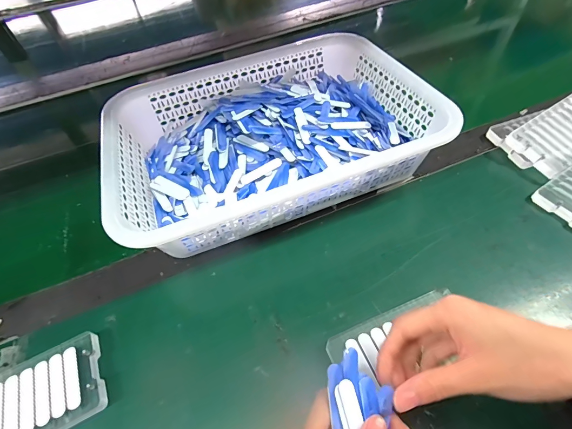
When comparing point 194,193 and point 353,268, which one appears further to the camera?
point 194,193

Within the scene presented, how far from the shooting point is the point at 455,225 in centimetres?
33.5

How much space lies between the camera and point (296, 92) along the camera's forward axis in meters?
0.428

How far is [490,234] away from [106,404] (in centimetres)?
39.3

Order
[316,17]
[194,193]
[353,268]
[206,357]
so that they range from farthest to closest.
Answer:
[316,17]
[194,193]
[353,268]
[206,357]

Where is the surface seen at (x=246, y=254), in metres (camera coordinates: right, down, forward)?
(-0.042, 0.043, 0.335)

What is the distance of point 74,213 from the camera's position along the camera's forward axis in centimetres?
39.7

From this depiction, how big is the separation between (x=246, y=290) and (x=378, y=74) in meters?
0.321

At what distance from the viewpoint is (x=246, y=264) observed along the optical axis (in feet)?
1.076

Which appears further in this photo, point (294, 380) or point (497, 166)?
point (497, 166)

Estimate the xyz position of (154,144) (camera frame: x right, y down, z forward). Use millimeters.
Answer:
(-179, -95, 429)

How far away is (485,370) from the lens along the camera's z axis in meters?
0.179

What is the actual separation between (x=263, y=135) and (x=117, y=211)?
185 mm

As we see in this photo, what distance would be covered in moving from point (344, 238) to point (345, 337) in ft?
0.346

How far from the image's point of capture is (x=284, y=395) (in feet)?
0.840

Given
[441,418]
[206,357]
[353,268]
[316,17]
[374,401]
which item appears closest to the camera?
[374,401]

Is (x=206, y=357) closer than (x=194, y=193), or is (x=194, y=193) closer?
(x=206, y=357)

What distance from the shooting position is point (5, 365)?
0.940 ft

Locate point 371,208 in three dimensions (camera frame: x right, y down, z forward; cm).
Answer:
(9.7, -0.7, 35.8)

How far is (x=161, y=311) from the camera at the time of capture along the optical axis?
0.308 metres

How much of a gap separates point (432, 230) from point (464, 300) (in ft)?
0.480

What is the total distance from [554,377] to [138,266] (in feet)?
1.128

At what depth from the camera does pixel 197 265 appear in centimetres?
33.2
